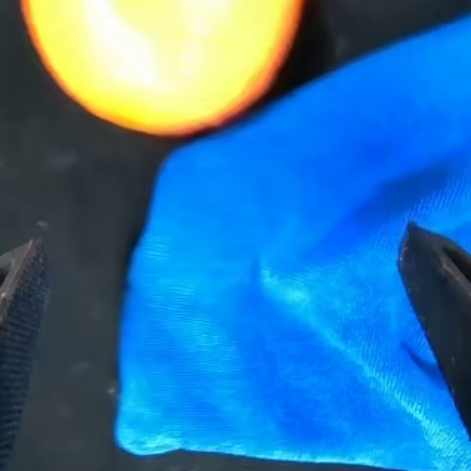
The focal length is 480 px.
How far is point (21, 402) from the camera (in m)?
0.10
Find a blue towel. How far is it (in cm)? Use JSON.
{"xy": [371, 267], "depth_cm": 15.1}
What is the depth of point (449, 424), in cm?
17.0
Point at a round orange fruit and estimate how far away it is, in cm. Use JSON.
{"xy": [162, 59], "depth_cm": 11.4}
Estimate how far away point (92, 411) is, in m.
0.20
